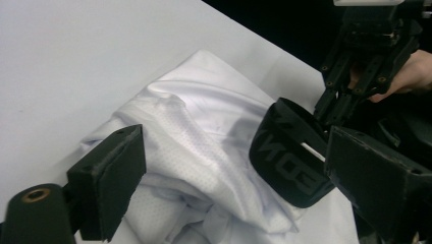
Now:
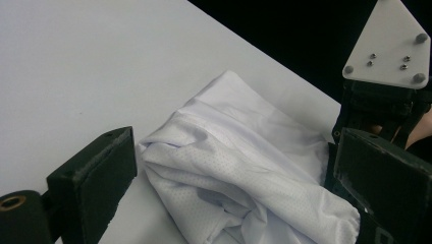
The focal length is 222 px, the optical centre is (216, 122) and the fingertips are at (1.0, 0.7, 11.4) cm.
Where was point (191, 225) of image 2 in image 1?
[145, 226]
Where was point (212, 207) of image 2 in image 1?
[171, 205]
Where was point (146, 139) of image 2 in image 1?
[90, 137]
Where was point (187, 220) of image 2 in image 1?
[141, 221]
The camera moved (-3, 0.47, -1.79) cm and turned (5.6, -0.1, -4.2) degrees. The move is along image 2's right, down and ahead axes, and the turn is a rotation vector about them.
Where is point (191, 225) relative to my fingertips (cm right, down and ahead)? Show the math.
Match in image 1: (145, 226)
Lens distortion: small
With the camera's turn undone = (145, 226) rotated by (-5.6, 0.1, 4.2) degrees = (133, 248)
Parallax in x = 133 − 191 = -58 px
Pixels from centre = 133 − 216 = -83 px
Depth = (focal length × move right − pixels from centre × move ahead) ÷ parallax = (222 × (-3) − (-83) × (-1.79)) ÷ (-58) = (-666 − 148.57) ÷ (-58) = -814.57 ÷ (-58) = 14.0 cm
Right of the camera = (x − centre x) × depth ÷ focal length = (191 − 216) × 14.0 ÷ 222 = -1.6 cm
Down from the camera = (y − centre y) × depth ÷ focal length = (225 − 122) × 14.0 ÷ 222 = 6.5 cm
Offset = (right, down, depth) − fingertips = (-1.6, 6.5, 14.0) − (1.0, 0.7, 11.4) = (-2.6, 5.8, 2.6) cm
Is that point where the fingertips would close? no
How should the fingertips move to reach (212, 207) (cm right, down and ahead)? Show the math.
Match in image 1: (171, 205)
Lens distortion: small
With the camera's turn undone = (171, 205) rotated by (-5.6, 0.1, 4.2) degrees = (162, 227)
Parallax in x = 162 − 212 = -50 px
Pixels from centre = 162 − 216 = -54 px
Depth = (focal length × move right − pixels from centre × move ahead) ÷ parallax = (222 × (-3) − (-54) × (-1.79)) ÷ (-50) = (-666 − 96.66) ÷ (-50) = -762.66 ÷ (-50) = 15.3 cm
Right of the camera = (x − centre x) × depth ÷ focal length = (212 − 216) × 15.3 ÷ 222 = -0.3 cm
Down from the camera = (y − centre y) × depth ÷ focal length = (207 − 122) × 15.3 ÷ 222 = 5.9 cm
Offset = (right, down, depth) − fingertips = (-0.3, 5.9, 15.3) − (1.0, 0.7, 11.4) = (-1.3, 5.2, 3.9) cm
Is that point where the fingertips would close? no
